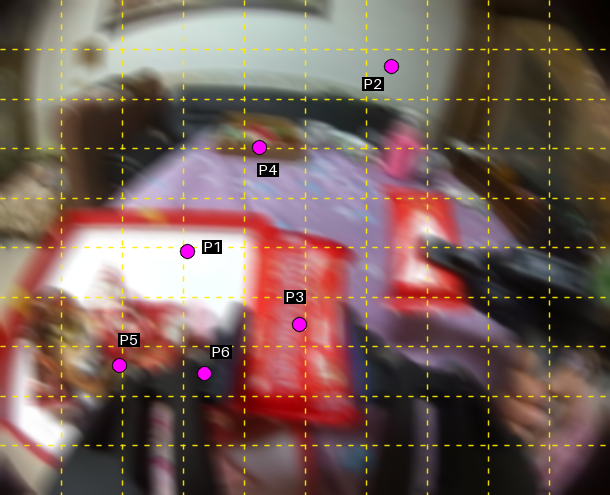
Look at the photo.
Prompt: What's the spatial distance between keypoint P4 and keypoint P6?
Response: Approximately 45.7 cm.

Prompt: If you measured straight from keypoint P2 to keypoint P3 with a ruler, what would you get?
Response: Best guess: 202.7 cm.

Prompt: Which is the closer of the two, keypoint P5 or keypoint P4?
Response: Going with keypoint P5.

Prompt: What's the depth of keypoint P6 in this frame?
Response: Looks like 6.8 cm.

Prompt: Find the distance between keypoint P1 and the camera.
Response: Around 22.0 cm.

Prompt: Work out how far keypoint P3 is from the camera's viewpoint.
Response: Maybe 10.3 cm.

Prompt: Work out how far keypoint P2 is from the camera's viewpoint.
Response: That's 129.5 cm.

